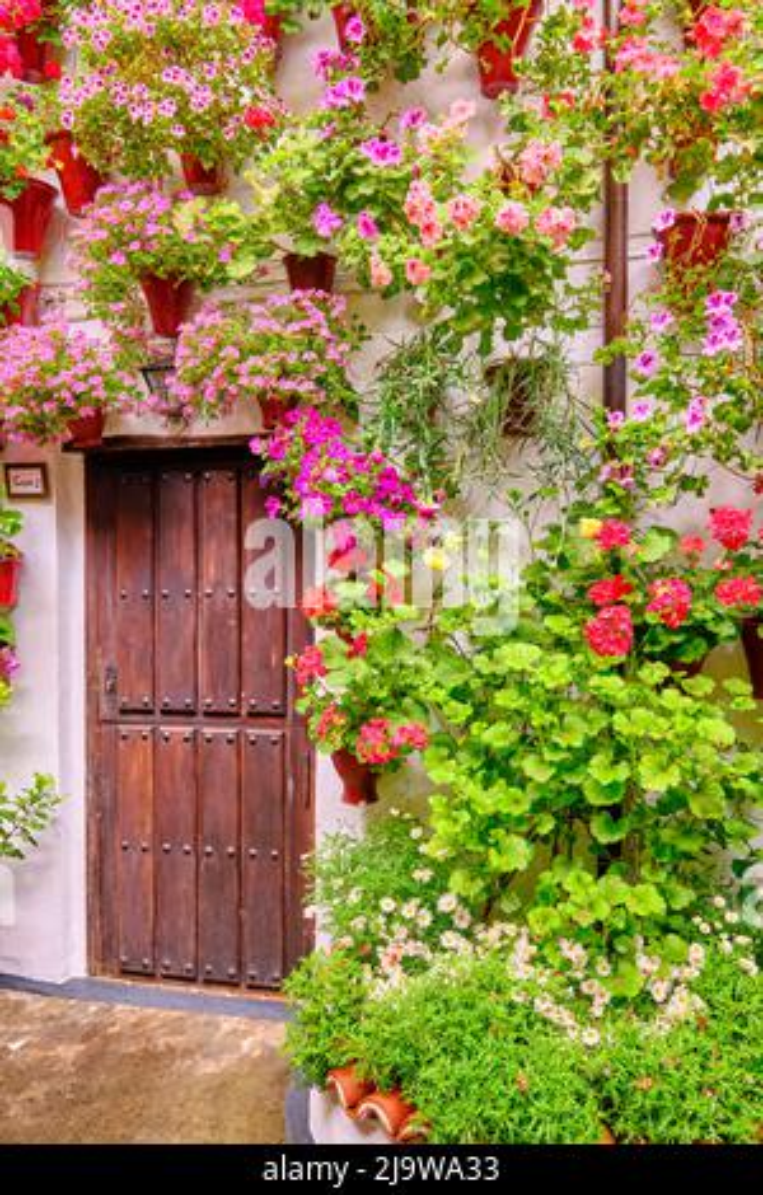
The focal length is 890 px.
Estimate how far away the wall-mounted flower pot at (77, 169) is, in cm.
338.3
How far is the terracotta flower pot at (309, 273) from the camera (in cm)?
311.5
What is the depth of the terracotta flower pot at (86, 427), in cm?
338.9
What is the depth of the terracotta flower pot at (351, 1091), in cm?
217.0
